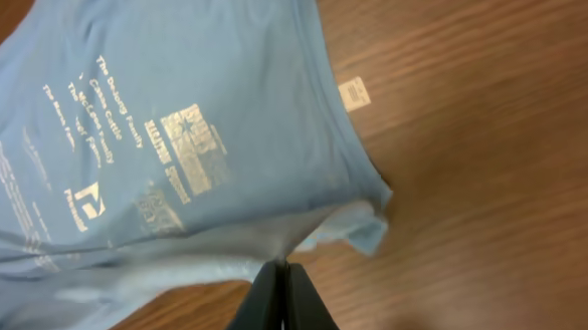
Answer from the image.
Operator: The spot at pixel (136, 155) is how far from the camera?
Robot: Maybe 365mm.
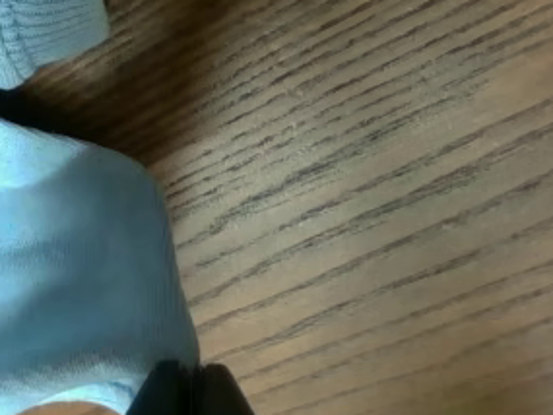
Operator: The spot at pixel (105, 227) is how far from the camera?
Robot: Maybe 120mm.
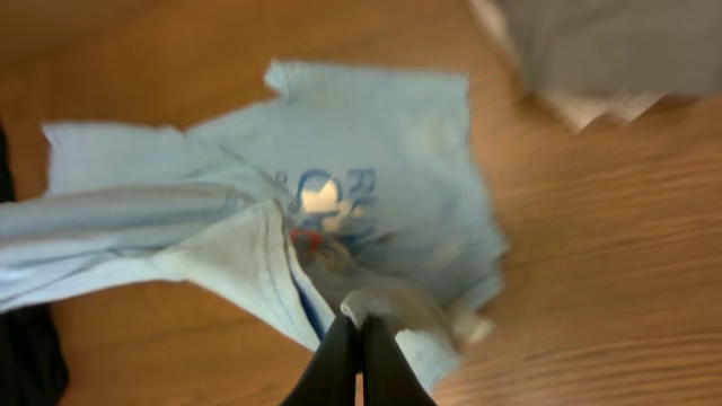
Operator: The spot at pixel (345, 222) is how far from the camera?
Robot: Maybe 408mm.
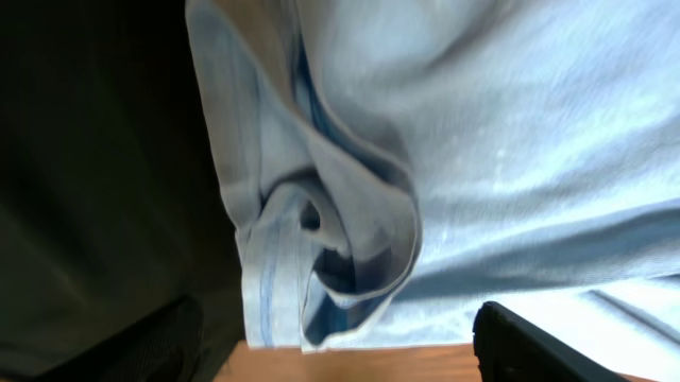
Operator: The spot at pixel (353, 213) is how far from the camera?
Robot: Maybe 135mm.
